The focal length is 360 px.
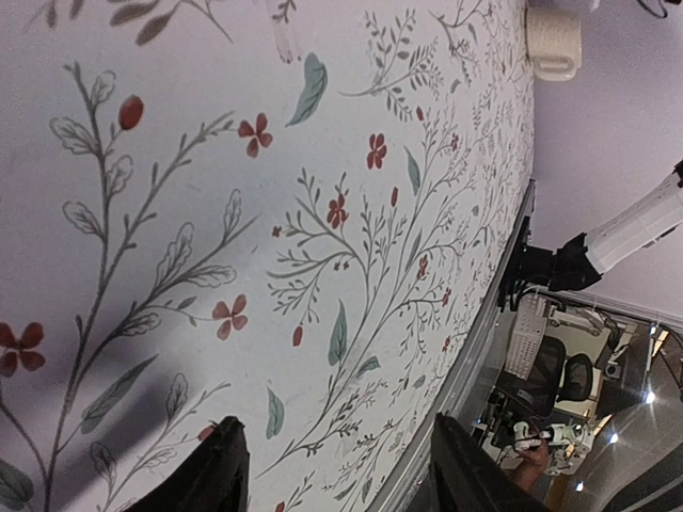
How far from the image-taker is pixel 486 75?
0.274 meters

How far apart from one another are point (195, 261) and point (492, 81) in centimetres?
31.2

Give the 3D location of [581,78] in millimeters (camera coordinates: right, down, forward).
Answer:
(427, -304, 493)

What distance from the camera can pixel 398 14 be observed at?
14.5 cm

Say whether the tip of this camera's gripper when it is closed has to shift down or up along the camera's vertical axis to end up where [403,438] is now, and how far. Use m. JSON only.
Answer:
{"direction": "down", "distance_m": 0.114}

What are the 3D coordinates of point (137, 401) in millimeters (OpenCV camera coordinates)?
(-54, 41, 83)

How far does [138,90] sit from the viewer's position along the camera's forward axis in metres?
0.068

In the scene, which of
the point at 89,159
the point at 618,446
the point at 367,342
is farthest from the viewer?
the point at 618,446

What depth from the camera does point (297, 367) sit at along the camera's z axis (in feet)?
0.456

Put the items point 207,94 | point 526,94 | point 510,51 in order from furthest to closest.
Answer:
point 526,94 → point 510,51 → point 207,94

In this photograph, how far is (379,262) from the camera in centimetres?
17.6

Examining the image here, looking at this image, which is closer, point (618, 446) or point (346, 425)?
point (346, 425)

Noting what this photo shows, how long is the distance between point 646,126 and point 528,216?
0.294m

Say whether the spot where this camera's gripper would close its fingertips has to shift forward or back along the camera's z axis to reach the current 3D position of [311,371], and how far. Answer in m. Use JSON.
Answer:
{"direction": "forward", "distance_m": 0.054}

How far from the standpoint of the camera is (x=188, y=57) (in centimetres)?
7.6

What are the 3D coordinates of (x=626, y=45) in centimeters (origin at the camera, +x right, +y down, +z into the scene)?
(48.3, -34.4, 40.7)

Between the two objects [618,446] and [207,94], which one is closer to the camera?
[207,94]

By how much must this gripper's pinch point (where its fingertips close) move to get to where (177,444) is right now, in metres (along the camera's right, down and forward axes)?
(-0.051, 0.009, 0.002)

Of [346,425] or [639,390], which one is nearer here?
[346,425]

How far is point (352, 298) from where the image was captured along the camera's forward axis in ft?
0.533

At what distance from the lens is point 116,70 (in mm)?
62

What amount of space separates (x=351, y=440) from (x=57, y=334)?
7.06 inches

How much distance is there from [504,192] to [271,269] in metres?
0.377

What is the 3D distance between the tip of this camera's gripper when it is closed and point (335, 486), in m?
0.143

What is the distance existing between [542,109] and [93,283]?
0.721 meters

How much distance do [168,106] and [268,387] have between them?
101 millimetres

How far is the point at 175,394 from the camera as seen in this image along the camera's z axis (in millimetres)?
93
